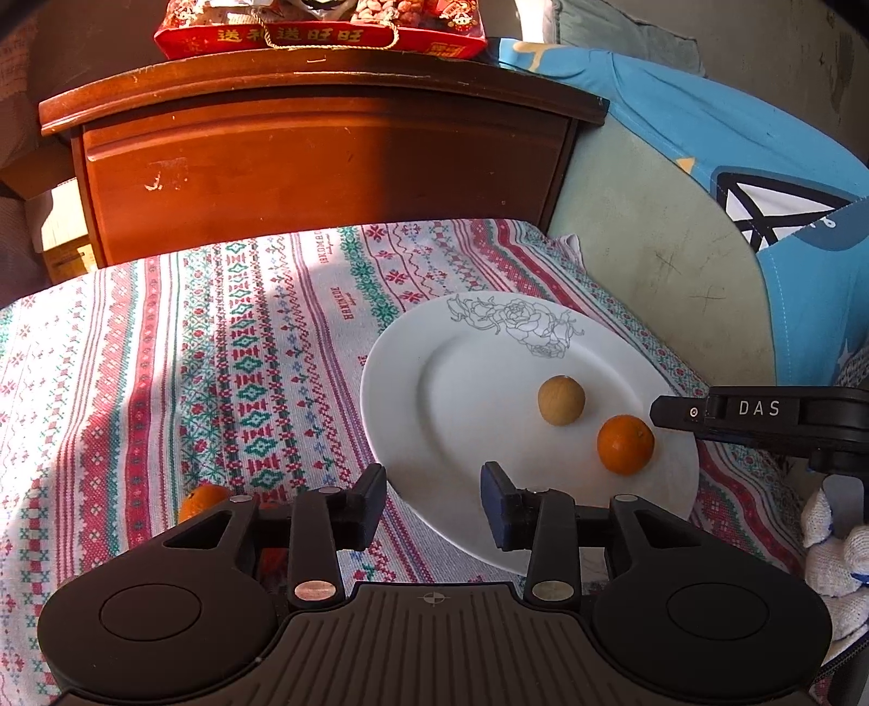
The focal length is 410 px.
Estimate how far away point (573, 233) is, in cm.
39.5
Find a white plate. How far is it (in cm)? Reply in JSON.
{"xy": [445, 413], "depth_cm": 21.6}
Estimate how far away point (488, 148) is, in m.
0.324
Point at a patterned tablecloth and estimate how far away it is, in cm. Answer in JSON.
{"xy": [189, 380], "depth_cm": 20.3}
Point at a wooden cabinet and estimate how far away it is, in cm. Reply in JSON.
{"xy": [326, 152], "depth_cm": 27.9}
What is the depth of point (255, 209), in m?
0.288
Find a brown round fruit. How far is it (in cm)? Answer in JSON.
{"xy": [561, 399], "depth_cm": 21.4}
